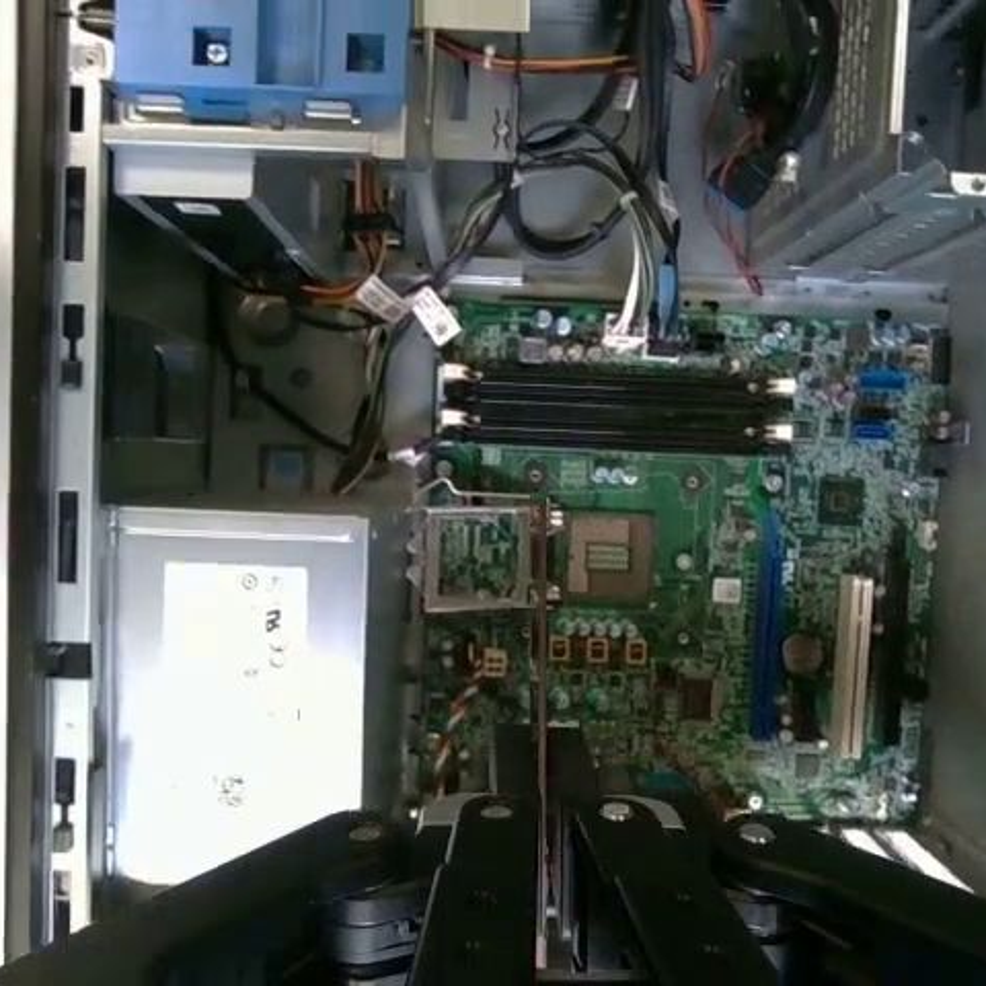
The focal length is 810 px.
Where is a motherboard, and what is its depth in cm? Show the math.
Location: (674, 545)
Edge pixels: (415, 540), (930, 570)
Span in the image = √((930 - 415)² + (570 - 540)²) = 516 px
Real span ≈ 24.8 cm
Depth = focal length × real span / span in the image = 810 × 24.8 / 516 = 38.9 cm
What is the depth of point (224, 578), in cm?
24.5
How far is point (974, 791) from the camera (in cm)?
35.6
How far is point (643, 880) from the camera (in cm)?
9.2
